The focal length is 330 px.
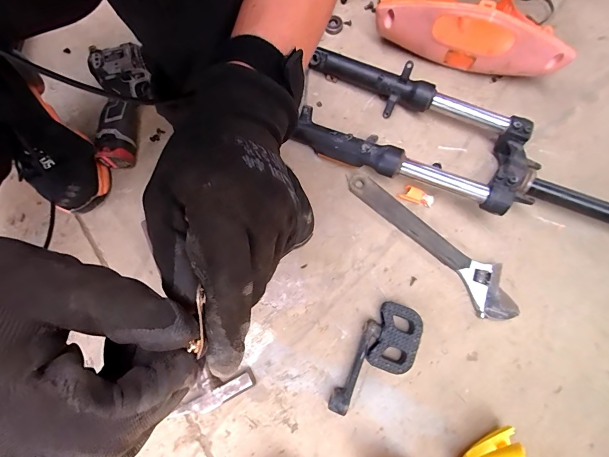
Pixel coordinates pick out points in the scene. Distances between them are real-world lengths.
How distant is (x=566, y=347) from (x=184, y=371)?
1.746 ft

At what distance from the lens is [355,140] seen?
1.591 feet

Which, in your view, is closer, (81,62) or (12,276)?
(12,276)

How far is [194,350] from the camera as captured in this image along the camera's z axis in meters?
0.151

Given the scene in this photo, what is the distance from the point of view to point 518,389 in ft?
1.461

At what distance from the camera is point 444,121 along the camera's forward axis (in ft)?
1.782

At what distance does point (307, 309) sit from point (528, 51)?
49.0 centimetres

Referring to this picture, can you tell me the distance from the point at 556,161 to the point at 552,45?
6.79 inches

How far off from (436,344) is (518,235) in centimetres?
20.9

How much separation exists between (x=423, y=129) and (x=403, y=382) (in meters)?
0.389

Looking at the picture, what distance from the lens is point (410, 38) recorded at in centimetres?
55.8

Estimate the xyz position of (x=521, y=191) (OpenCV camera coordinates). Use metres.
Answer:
(0.316, -0.054, 0.483)

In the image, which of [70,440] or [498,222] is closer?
[70,440]

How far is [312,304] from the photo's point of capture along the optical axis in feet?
1.540

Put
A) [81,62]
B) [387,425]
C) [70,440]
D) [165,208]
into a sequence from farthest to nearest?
[81,62] > [387,425] > [165,208] > [70,440]

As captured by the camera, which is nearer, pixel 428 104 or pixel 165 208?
pixel 165 208

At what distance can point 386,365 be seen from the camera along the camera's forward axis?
43.0 centimetres

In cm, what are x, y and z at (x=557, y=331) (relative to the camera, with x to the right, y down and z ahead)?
(35.3, 14.4, 46.4)

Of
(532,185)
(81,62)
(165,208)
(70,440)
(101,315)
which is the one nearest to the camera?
(70,440)

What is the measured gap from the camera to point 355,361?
17.33 inches

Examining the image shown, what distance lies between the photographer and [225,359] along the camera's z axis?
0.155 metres

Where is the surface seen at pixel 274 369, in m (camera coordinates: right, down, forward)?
(-0.042, 0.194, 0.455)

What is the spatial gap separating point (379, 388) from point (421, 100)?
0.432 m
